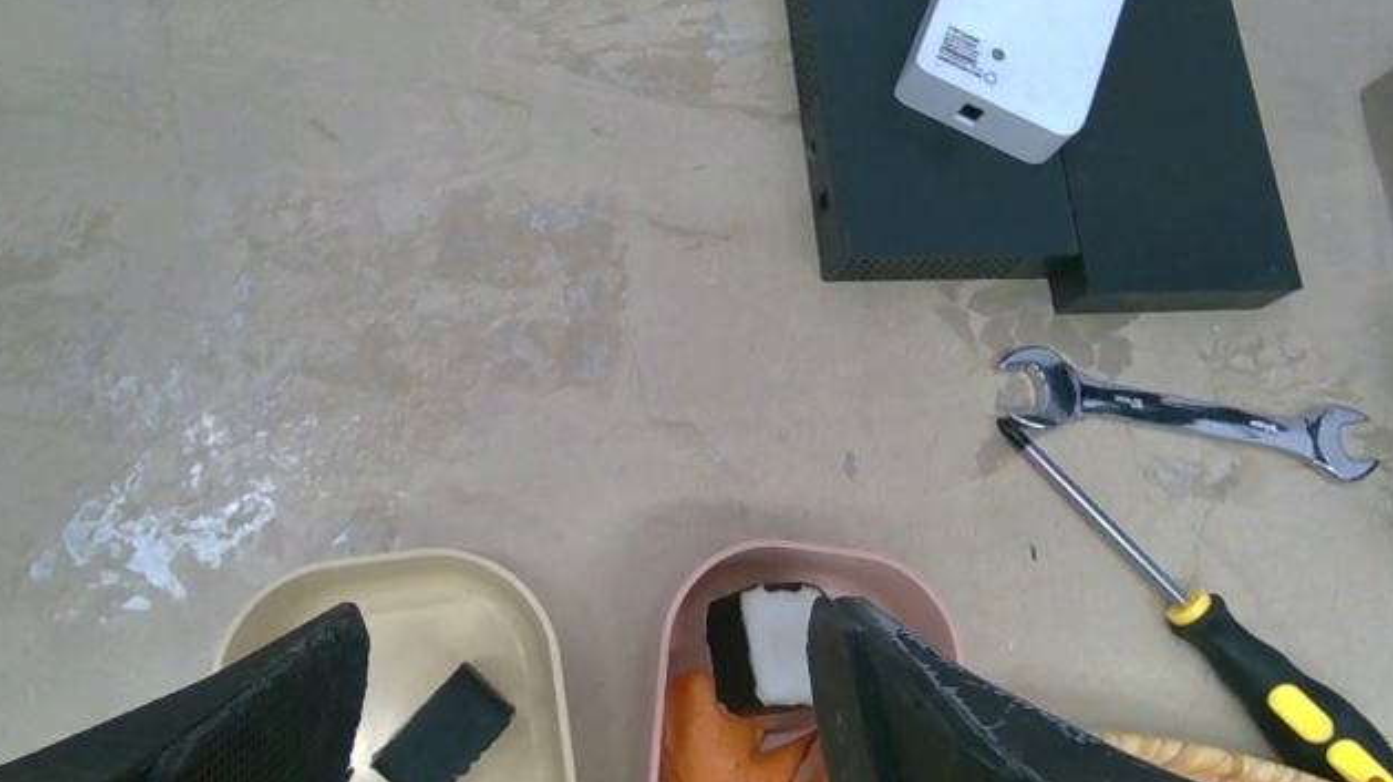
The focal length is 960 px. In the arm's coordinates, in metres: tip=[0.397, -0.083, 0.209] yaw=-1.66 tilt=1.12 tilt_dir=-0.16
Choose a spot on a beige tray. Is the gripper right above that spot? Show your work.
Beige tray: pixel (448, 608)
Going straight down, the gripper lands at: (558, 666)
Offset right in the picture ≈ -0.036 m
Offset up in the picture ≈ 0.022 m
Picture right, in the arm's axes = (cos(yaw), sin(yaw)) = (cos(-1.66), sin(-1.66)) = (-0.089, -0.996)
Picture up, in the arm's axes = (-sin(yaw), cos(yaw)) = (0.996, -0.089)
Move = offset right × picture right + offset up × picture up = -0.036 × (-0.089, -0.996) + 0.022 × (0.996, -0.089) = (0.025, 0.034) m
Goal = tip + move = (0.397, -0.083) + (0.025, 0.034) = (0.422, -0.049) m
Distance to move = √(0.025² + 0.034²) = 0.042 m
Lined up (within 0.02 m)? 0.042 ≥ 0.02, so no
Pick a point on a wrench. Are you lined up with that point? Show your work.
Wrench: pixel (1072, 397)
Going straight down, the gripper lands at: (558, 666)
Offset right in the picture ≈ 0.206 m
Offset up in the picture ≈ 0.110 m
Picture right, in the arm's axes = (cos(yaw), sin(yaw)) = (cos(-1.66), sin(-1.66)) = (-0.089, -0.996)
Picture up, in the arm's axes = (-sin(yaw), cos(yaw)) = (0.996, -0.089)
Move = offset right × picture right + offset up × picture up = 0.206 × (-0.089, -0.996) + 0.110 × (0.996, -0.089) = (0.091, -0.215) m
Goal = tip + move = (0.397, -0.083) + (0.091, -0.215) = (0.488, -0.298) m
Distance to move = √(0.091² + (-0.215)²) = 0.233 m
Lined up (within 0.02 m)? 0.233 ≥ 0.02, so no
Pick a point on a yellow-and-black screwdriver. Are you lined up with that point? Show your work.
Yellow-and-black screwdriver: pixel (1327, 741)
Going straight down, the gripper lands at: (558, 666)
Offset right in the picture ≈ 0.281 m
Offset up in the picture ≈ -0.024 m
Picture right, in the arm's axes = (cos(yaw), sin(yaw)) = (cos(-1.66), sin(-1.66)) = (-0.089, -0.996)
Picture up, in the arm's axes = (-sin(yaw), cos(yaw)) = (0.996, -0.089)
Move = offset right × picture right + offset up × picture up = 0.281 × (-0.089, -0.996) + (-0.024) × (0.996, -0.089) = (-0.049, -0.278) m
Goal = tip + move = (0.397, -0.083) + (-0.049, -0.278) = (0.348, -0.361) m
Distance to move = √((-0.049)² + (-0.278)²) = 0.282 m
Lined up (within 0.02 m)? 0.282 ≥ 0.02, so no
